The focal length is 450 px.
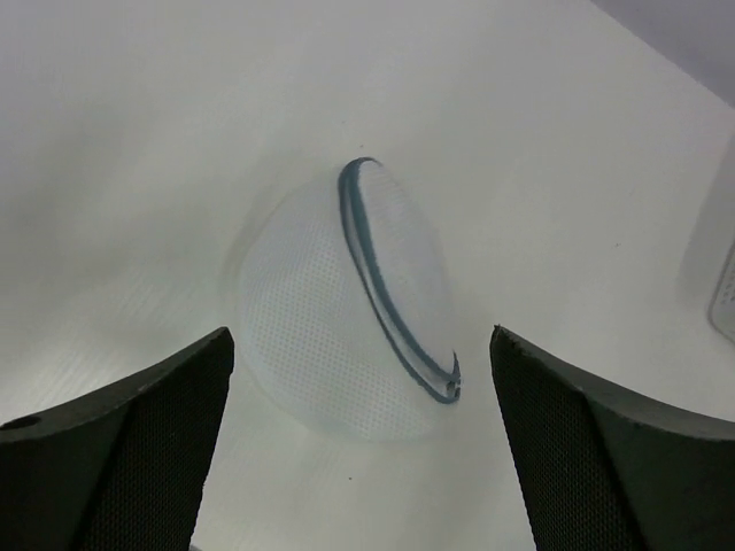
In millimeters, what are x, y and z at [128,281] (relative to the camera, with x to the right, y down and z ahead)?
(-181, 4, 340)

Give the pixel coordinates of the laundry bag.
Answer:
(346, 310)

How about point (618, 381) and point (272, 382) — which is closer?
point (272, 382)

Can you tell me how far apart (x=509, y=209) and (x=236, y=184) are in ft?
0.848

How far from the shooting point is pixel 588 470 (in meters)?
0.085

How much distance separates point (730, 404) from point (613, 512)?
1.657 ft

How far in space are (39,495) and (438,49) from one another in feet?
1.646

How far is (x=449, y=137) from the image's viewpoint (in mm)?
444

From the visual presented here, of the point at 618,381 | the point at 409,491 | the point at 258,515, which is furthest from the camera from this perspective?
the point at 618,381

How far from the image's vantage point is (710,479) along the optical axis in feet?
0.180

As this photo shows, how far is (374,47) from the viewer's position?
449mm

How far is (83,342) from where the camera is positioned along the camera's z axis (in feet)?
1.061

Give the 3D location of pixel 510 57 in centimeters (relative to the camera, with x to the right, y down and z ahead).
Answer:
(16.0, -24.1, 49.0)

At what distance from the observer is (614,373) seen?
0.425 metres

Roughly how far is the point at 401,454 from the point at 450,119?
0.318 meters

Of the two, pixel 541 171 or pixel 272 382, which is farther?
pixel 541 171

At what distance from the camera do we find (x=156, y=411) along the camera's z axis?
0.095 metres

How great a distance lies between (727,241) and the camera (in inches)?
19.77
